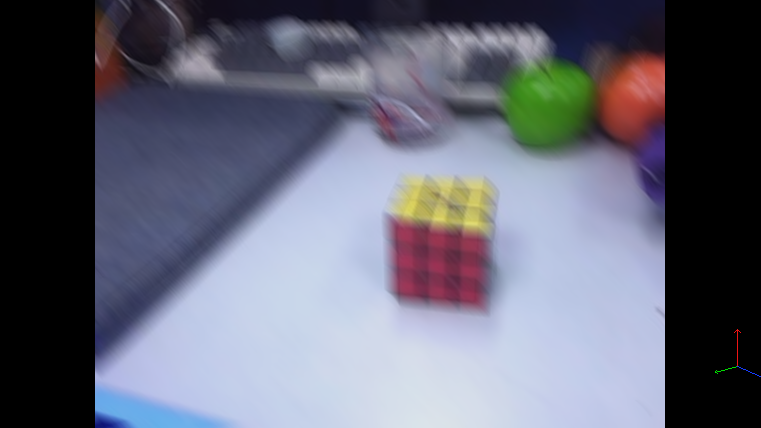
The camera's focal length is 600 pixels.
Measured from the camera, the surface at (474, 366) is 31.9cm away.
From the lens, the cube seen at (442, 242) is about 33.9cm away.
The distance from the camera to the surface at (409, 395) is 30.5cm.
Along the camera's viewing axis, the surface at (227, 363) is 33.4cm out.
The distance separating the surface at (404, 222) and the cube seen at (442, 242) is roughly 2.4cm.
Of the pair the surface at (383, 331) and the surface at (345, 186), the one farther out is the surface at (345, 186).
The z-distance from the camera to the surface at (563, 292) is 36.8cm.
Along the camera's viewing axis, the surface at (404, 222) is 34.1cm out.
